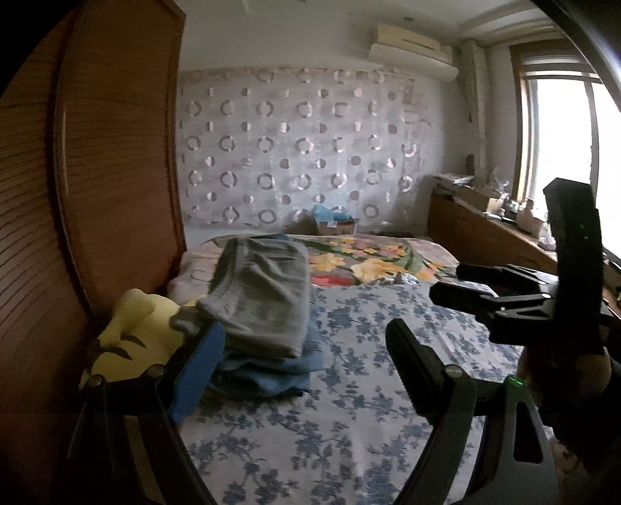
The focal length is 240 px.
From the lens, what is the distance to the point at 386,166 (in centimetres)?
194.7

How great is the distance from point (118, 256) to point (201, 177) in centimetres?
146.2

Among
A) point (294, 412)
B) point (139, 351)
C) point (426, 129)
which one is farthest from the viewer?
point (426, 129)

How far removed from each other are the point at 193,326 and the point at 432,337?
0.39 m

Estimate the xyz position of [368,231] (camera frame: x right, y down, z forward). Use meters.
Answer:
(0.595, -0.289, 2.198)

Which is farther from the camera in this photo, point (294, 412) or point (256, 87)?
point (256, 87)

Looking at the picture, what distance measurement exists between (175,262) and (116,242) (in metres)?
0.50

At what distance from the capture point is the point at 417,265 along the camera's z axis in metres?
1.22

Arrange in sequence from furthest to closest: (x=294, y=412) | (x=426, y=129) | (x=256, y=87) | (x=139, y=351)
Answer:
(x=426, y=129)
(x=256, y=87)
(x=139, y=351)
(x=294, y=412)

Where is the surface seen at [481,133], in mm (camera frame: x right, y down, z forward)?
(1590, -1160, 1495)

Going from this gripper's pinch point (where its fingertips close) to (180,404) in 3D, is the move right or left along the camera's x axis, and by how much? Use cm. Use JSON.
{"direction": "left", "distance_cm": 4.5}

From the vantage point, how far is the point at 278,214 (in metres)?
2.10

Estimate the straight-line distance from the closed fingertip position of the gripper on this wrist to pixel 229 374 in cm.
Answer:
15.5

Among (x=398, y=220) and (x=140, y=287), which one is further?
(x=398, y=220)

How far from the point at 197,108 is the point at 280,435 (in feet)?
7.42

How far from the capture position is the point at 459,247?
1.74 meters

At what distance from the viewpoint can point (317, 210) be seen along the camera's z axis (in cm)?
208.2

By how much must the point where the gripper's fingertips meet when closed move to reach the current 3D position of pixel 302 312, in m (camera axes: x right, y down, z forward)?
(-0.002, 0.027, 0.161)

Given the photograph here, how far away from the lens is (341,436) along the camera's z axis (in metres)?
0.23

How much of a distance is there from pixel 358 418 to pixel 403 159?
2.17 m

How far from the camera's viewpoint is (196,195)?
196.8 cm

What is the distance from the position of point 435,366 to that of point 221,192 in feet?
7.09

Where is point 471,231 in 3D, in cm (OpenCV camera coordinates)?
(133.2, -24.6, 157.9)

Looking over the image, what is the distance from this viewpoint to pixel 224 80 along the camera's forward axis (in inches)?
60.55

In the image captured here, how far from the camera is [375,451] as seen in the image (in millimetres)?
210

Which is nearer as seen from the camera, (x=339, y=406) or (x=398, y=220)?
(x=339, y=406)

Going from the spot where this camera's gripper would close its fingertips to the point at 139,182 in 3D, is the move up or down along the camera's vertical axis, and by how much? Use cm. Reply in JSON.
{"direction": "up", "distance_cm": 35.3}
